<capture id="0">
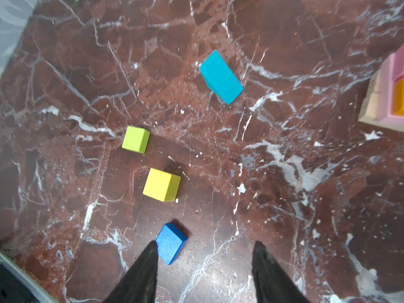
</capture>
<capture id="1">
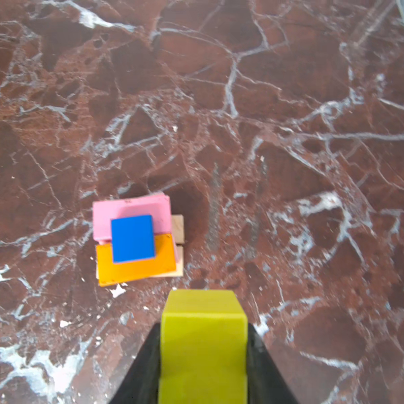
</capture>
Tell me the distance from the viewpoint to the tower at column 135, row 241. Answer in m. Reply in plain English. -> I'd estimate 0.167 metres.
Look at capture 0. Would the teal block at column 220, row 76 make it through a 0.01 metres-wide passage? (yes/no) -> No.
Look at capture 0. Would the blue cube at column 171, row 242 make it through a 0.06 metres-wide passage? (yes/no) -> Yes.
